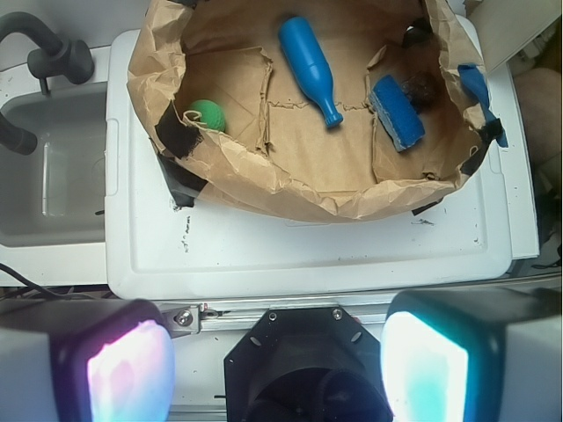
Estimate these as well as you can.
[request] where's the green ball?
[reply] the green ball is inside the brown paper bag, on its left side.
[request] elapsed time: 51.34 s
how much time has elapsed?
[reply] 51.34 s
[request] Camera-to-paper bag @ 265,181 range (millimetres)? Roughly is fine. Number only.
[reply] 167
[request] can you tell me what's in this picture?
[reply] a gripper's view looking down at an open brown paper container with a few blue and green items in it, on a white surface beside a grey sink.
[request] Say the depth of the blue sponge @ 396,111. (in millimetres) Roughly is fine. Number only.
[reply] 265
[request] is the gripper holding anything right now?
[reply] no, nothing
